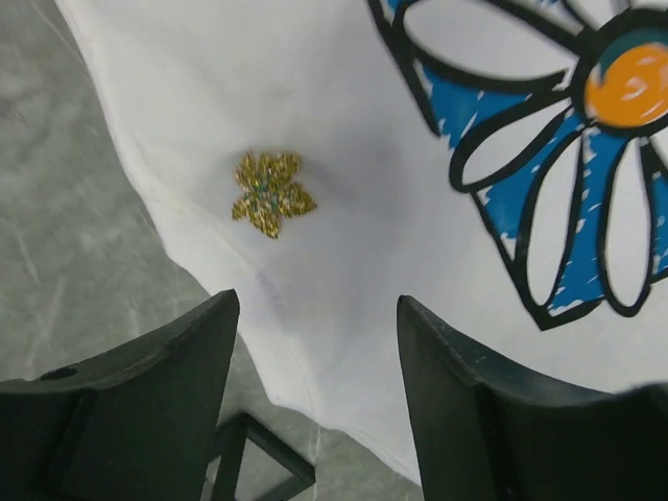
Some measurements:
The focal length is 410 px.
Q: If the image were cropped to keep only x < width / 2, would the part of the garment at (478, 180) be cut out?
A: Yes
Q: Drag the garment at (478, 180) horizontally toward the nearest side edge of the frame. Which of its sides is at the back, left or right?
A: Left
